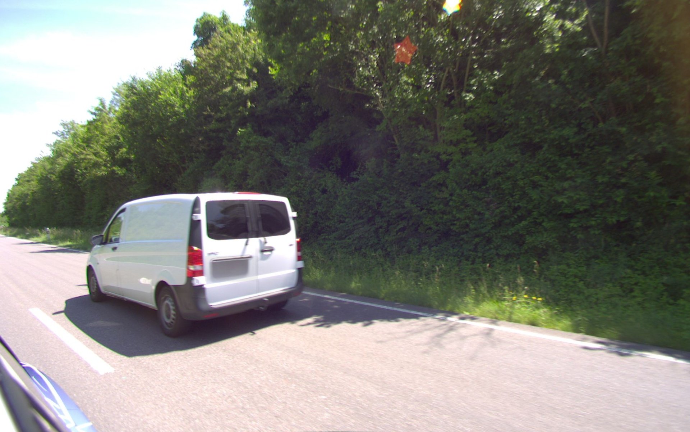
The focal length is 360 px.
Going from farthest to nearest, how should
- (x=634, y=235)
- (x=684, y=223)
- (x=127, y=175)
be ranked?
(x=127, y=175), (x=634, y=235), (x=684, y=223)

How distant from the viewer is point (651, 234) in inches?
303

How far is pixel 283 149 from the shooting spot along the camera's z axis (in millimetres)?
17279

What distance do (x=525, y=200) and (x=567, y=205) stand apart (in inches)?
35.4

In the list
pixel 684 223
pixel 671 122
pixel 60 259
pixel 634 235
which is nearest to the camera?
pixel 684 223

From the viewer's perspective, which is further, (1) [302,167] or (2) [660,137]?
(1) [302,167]

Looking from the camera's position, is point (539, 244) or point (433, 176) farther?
point (433, 176)

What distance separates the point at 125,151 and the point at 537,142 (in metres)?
26.6

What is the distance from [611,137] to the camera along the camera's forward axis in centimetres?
814

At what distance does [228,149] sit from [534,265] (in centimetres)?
1777

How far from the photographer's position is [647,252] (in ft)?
24.6

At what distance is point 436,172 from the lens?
10720 mm

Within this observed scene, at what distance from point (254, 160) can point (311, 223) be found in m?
14.6

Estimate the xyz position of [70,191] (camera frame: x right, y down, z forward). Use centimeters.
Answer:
(-2896, -242, 3854)

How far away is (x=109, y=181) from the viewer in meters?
30.8

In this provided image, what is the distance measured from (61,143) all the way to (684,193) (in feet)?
186

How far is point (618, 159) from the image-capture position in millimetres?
7765

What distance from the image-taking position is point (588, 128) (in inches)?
337

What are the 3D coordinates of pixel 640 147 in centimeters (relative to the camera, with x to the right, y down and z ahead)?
(641, -140, 763)

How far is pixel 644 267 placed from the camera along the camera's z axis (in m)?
7.35

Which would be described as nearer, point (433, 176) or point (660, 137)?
point (660, 137)

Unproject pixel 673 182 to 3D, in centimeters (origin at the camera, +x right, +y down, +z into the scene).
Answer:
(714, -67, 767)

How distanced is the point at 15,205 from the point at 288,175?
3581 inches
